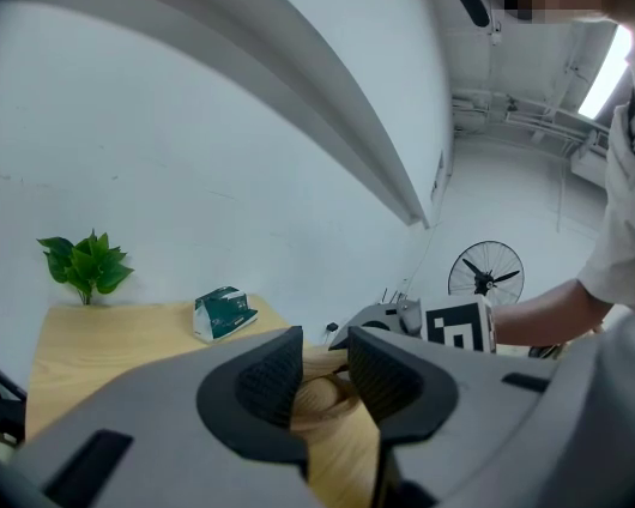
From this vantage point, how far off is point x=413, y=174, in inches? 39.8 inches, roughly.
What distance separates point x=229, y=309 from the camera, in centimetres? Approximately 43.3 centimetres.
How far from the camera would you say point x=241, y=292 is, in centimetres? Point x=241, y=292 sits about 50.0 centimetres away.
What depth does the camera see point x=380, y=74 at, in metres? Estimated at 0.445 metres.
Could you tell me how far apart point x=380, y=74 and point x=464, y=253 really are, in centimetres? I get 165.7 centimetres.
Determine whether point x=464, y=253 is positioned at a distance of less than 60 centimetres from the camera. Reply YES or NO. NO
